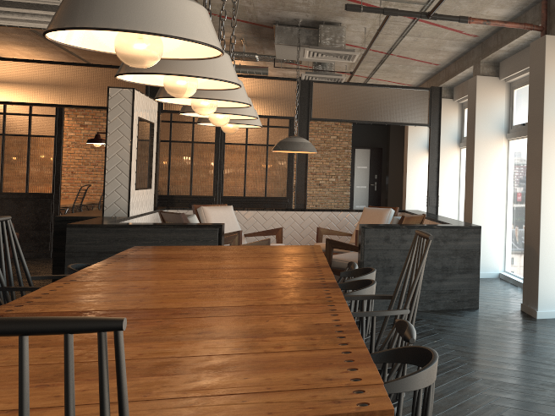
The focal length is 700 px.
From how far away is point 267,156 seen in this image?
12.0m

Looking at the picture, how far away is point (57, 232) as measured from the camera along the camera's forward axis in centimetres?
805

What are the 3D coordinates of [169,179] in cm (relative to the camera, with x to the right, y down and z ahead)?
(-153, -45, 1208)

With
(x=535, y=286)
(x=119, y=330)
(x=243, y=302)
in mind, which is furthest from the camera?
(x=535, y=286)

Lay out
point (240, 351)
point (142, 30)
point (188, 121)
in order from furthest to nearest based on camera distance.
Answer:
point (188, 121)
point (240, 351)
point (142, 30)

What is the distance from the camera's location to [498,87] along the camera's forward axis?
8912mm

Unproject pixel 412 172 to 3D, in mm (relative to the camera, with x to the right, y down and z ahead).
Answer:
(2631, -717, 14544)

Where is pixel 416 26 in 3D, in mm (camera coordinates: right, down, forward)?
(1545, -2148, 8291)

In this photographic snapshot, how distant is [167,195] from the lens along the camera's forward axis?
476 inches

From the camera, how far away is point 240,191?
1209 centimetres

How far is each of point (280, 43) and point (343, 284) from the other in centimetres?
557

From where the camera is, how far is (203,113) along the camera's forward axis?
315 cm

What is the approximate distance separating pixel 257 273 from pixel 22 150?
9.12m

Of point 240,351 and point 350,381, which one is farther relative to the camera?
point 240,351

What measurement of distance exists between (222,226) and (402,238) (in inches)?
62.5

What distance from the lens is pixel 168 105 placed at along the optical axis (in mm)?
11002

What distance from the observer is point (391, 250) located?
6.83 metres

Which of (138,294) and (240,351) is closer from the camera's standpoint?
(240,351)

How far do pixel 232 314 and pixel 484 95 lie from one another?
7072 mm

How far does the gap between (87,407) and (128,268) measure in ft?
7.75

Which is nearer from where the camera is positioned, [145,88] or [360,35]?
[360,35]

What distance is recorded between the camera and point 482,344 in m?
5.35

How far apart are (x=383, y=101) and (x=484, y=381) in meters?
7.14
